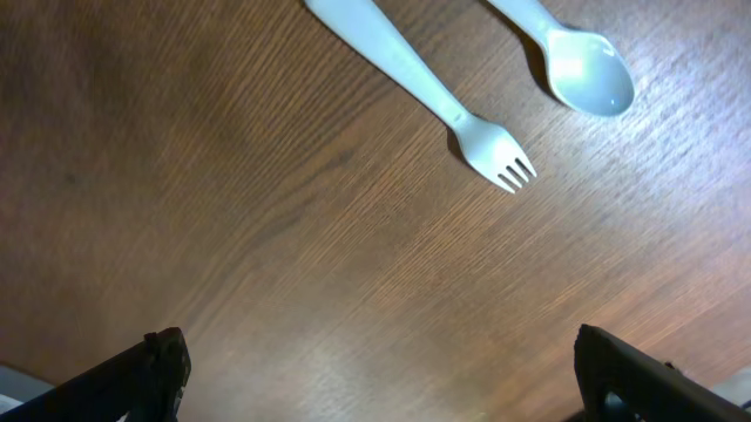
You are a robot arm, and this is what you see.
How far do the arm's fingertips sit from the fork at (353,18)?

5.9 inches

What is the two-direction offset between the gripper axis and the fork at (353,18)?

0.4 inches to the left and 3.1 inches up

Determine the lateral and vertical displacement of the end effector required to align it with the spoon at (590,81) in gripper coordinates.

4.3 inches to the right and 2.0 inches up

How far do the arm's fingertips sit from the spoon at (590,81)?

7.0 inches

